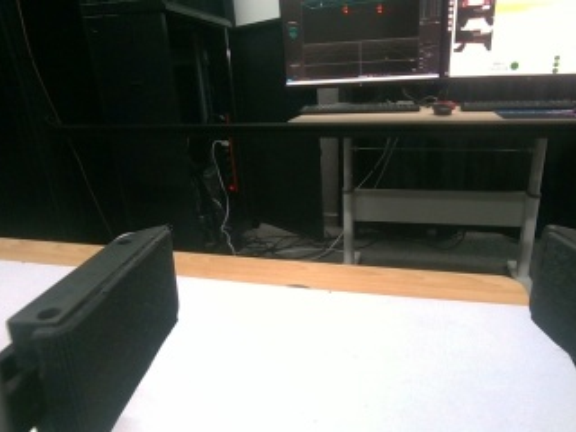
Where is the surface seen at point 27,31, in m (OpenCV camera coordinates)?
(-0.893, -0.636, 1.393)

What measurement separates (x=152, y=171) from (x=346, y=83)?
0.888m

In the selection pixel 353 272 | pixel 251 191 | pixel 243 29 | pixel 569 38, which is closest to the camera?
pixel 353 272

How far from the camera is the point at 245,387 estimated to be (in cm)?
28.8

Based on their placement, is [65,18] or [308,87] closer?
[65,18]

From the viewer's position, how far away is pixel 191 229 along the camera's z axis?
178.2 cm

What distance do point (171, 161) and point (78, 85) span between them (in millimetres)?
425

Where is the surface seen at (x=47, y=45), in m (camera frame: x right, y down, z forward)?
(-0.832, -0.591, 1.401)

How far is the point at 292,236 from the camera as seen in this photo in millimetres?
2316

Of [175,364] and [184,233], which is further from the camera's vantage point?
[184,233]

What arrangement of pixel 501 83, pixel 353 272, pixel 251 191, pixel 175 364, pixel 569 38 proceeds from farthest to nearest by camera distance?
pixel 251 191
pixel 501 83
pixel 569 38
pixel 353 272
pixel 175 364

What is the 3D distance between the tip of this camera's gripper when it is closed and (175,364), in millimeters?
256

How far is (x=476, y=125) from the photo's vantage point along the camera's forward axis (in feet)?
3.280

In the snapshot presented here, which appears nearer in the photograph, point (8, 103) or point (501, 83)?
point (8, 103)

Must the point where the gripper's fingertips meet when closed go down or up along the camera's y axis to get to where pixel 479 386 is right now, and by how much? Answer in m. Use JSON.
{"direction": "down", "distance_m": 0.118}

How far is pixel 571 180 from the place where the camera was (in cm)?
196.8

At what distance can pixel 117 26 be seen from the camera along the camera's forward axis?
152.9 centimetres

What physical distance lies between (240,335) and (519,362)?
23.0 centimetres

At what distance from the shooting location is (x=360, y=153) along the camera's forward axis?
6.909ft

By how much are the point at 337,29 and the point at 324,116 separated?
443mm

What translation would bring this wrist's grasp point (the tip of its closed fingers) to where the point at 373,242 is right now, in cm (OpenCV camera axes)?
(46.9, 14.1, 207.2)

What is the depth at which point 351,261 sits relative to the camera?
1.931 meters

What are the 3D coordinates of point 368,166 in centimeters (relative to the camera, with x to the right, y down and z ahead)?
(44.0, -27.0, 211.5)

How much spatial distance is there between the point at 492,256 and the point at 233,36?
1786 millimetres

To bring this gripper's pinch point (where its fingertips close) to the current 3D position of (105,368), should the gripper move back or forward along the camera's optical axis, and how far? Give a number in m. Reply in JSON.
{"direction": "back", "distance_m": 0.045}

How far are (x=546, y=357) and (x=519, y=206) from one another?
1.497 metres

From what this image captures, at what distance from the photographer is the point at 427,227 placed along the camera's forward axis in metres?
2.167
